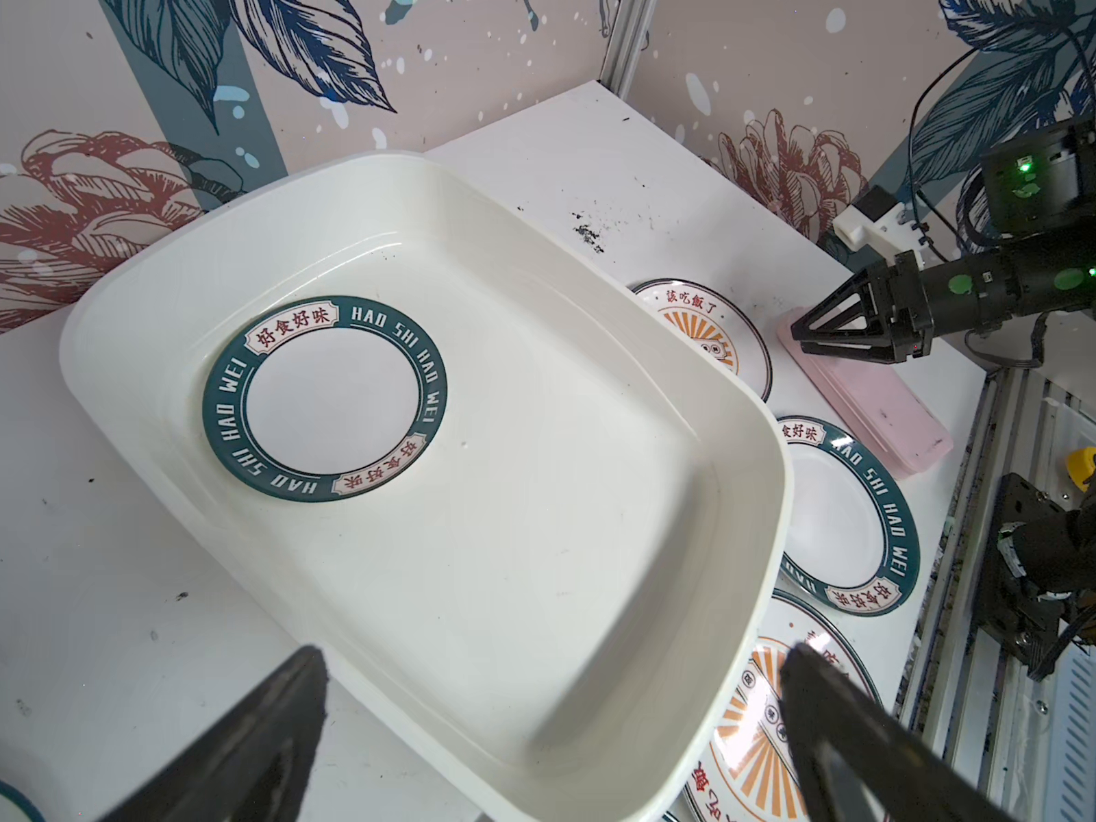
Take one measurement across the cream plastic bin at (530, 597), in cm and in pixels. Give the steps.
Actual size ≈ 46.5 cm
Edges: (192, 225), (727, 698)
Apparent size = √((727 − 192)² + (698 − 225)²) = 714 px
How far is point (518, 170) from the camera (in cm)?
60.1
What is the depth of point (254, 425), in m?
0.355
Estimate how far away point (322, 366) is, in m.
0.395
